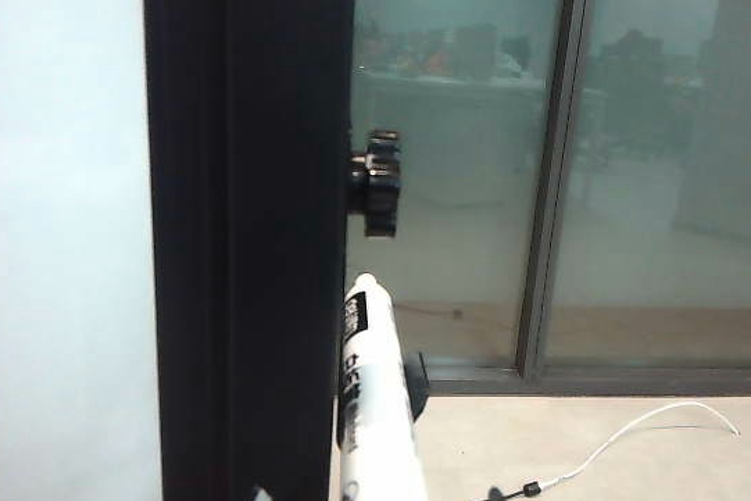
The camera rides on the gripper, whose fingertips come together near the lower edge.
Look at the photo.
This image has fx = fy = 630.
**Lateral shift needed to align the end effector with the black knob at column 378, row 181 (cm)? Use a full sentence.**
To be in line with the black knob at column 378, row 181, the fingertips should slide 0.4 centimeters to the left.

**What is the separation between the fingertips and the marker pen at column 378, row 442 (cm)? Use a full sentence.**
The marker pen at column 378, row 442 is located 2.1 centimeters from the end effector's fingertips.

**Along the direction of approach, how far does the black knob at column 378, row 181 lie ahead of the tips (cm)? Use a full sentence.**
Looking down the gripper's axis, the fingertips are behind the black knob at column 378, row 181 by 4.9 centimeters.

